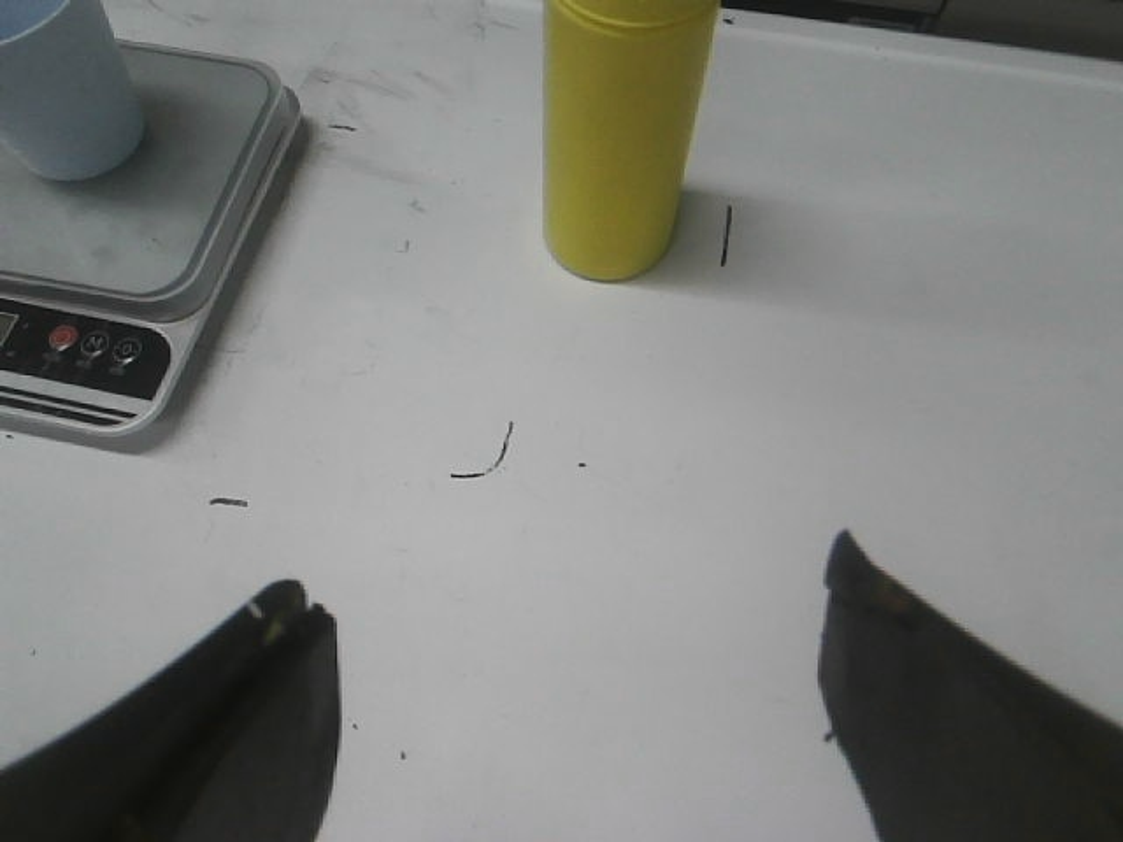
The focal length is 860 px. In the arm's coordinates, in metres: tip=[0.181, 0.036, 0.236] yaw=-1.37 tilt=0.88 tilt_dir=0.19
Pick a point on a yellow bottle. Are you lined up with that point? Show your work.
Yellow bottle: at (625, 60)
Where the gripper would land if lowered vertically: (578, 804)
Gap right in the image ~ 0.023 m
Gap up in the image ~ 0.221 m
Image right, in the arm's axes = (cos(yaw), sin(yaw)) = (cos(-1.37), sin(-1.37)) = (0.199, -0.980)
Image up, in the arm's axes = (-sin(yaw), cos(yaw)) = (0.980, 0.199)
Move = gap right * image right + gap up * image up = 0.023 * (0.199, -0.980) + 0.221 * (0.980, 0.199) = (0.221, 0.021) m
New position = tip + move = (0.181, 0.036) + (0.221, 0.021) = (0.402, 0.057) m
Length of the move = sqrt(0.221**2 + 0.021**2) = 0.222 m
Lined up (within 0.02 m)? 0.222 >= 0.02, so no
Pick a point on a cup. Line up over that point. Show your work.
Cup: at (72, 121)
Where the gripper would land if lowered vertically: (578, 804)
Gap right in the image ~ -0.199 m
Gap up in the image ~ 0.249 m
Image right, in the arm's axes = (cos(yaw), sin(yaw)) = (cos(-1.37), sin(-1.37)) = (0.199, -0.980)
Image up, in the arm's axes = (-sin(yaw), cos(yaw)) = (0.980, 0.199)
Move = gap right * image right + gap up * image up = -0.199 * (0.199, -0.980) + 0.249 * (0.980, 0.199) = (0.204, 0.245) m
New position = tip + move = (0.181, 0.036) + (0.204, 0.245) = (0.385, 0.281) m
Length of the move = sqrt(0.204**2 + 0.245**2) = 0.319 m
Lined up before moving (within 0.02 m)? 0.319 >= 0.02, so no
